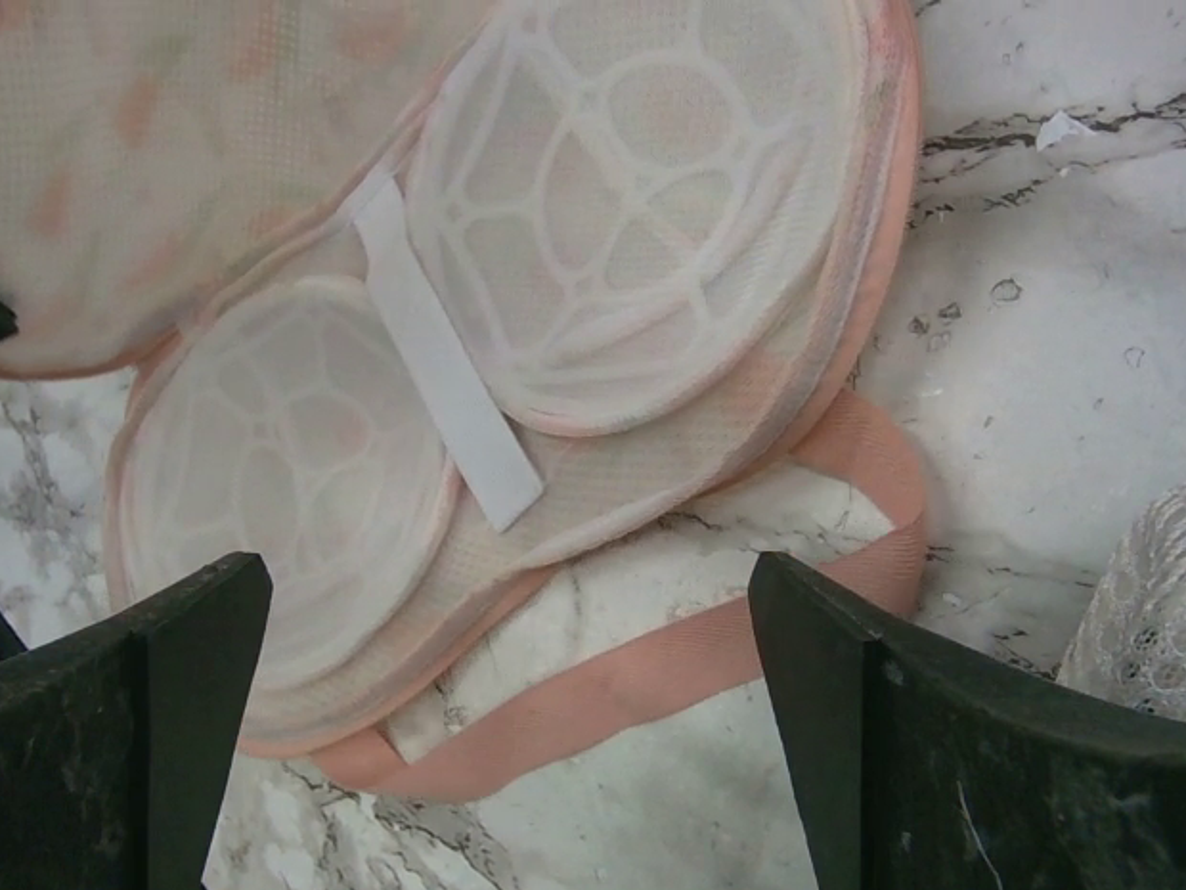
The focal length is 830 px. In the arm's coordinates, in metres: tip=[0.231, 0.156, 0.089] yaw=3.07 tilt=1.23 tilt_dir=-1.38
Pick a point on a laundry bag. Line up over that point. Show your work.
Laundry bag: pixel (471, 244)
Where the gripper would land: (697, 603)
Offset right in the picture ≈ -0.064 m
Offset up in the picture ≈ 0.117 m
Picture right, in the arm's axes = (cos(yaw), sin(yaw)) = (cos(3.07), sin(3.07)) = (-0.997, 0.072)
Picture up, in the arm's axes = (-sin(yaw), cos(yaw)) = (-0.072, -0.997)
Move = offset right × picture right + offset up × picture up = -0.064 × (-0.997, 0.072) + 0.117 × (-0.072, -0.997) = (0.055, -0.121) m
Goal = tip + move = (0.231, 0.156) + (0.055, -0.121) = (0.286, 0.035) m
Distance to move = √(0.055² + (-0.121)²) = 0.133 m
Lined up before moving (within 0.02 m)? 0.133 ≥ 0.02, so no
